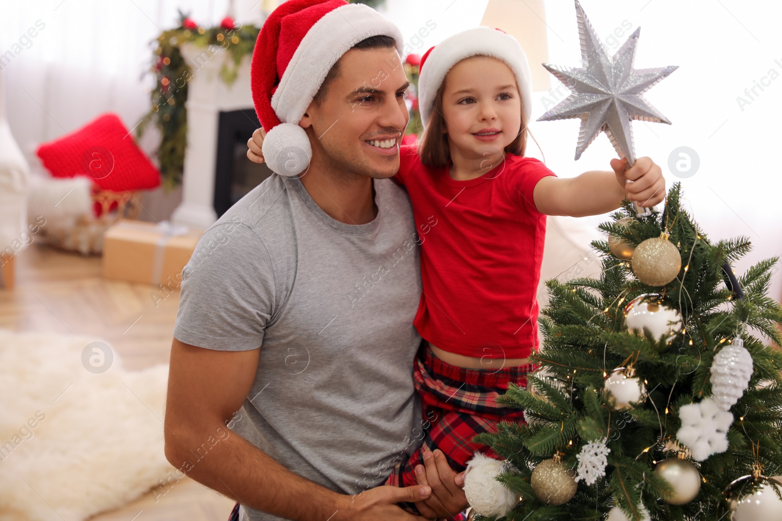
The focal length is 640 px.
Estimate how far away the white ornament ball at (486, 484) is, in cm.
107.8
